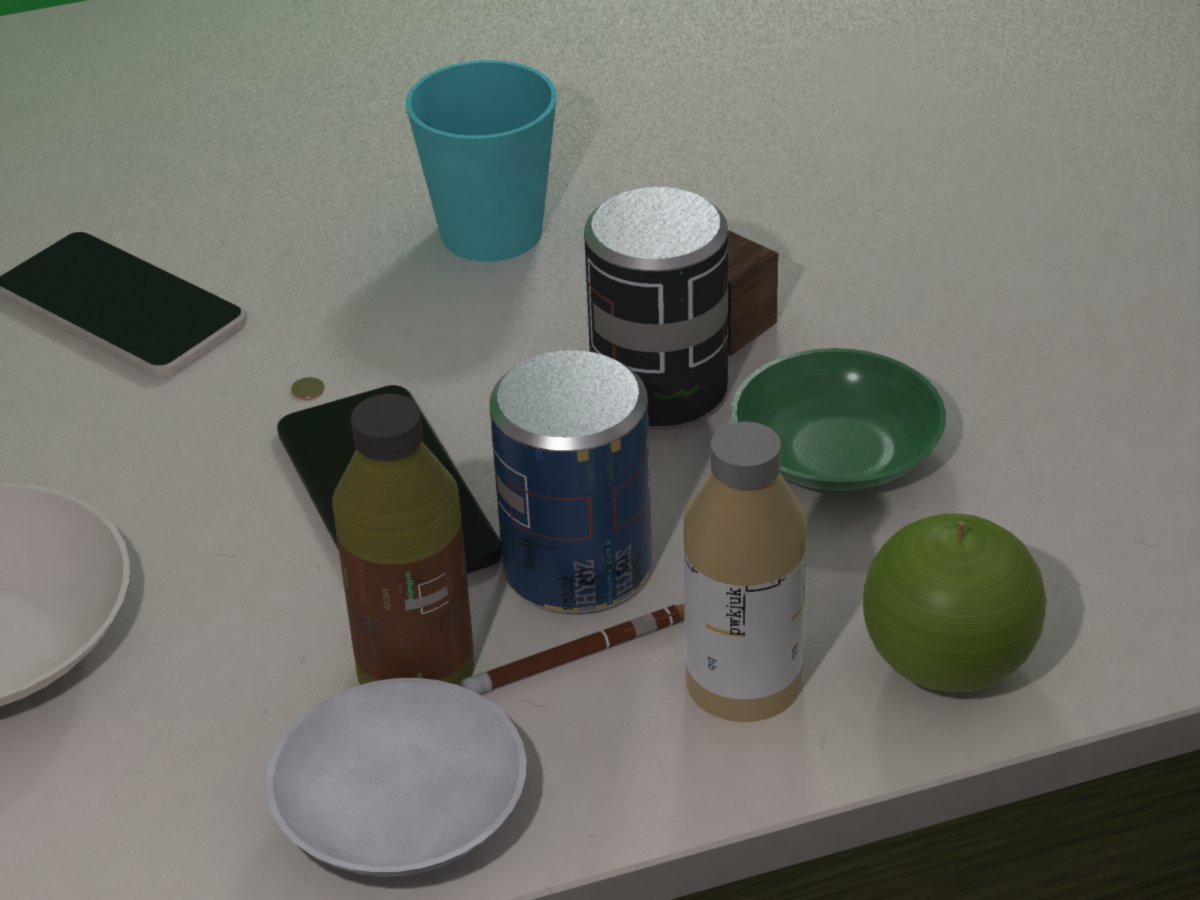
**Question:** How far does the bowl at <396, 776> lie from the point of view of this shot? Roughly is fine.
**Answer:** 102 cm or so.

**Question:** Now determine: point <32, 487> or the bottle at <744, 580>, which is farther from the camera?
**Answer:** Point <32, 487> sits farther back.

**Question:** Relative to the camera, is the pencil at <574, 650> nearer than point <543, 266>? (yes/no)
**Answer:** Yes.

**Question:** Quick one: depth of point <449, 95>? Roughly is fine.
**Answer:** Its depth is about 134 cm.

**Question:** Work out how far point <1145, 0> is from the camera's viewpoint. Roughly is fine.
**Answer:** Looks like 156 cm.

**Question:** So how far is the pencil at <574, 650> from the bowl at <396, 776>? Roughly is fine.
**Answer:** Around 11 cm.

